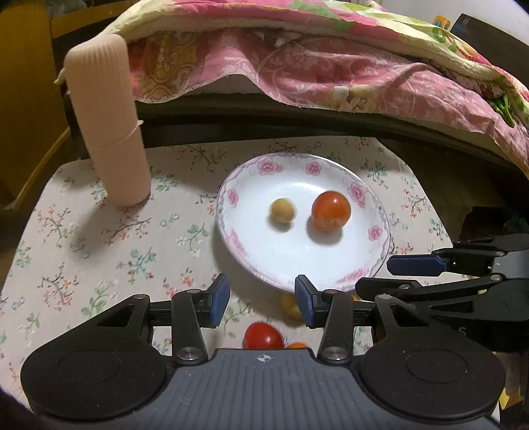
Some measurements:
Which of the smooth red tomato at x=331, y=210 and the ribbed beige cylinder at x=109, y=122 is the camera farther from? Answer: smooth red tomato
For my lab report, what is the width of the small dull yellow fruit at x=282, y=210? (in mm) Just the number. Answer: 26
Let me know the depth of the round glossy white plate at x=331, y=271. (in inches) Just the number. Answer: 9.2
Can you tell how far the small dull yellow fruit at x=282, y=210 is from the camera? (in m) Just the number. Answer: 0.258
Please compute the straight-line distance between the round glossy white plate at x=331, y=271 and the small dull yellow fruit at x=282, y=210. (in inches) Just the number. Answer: 3.2
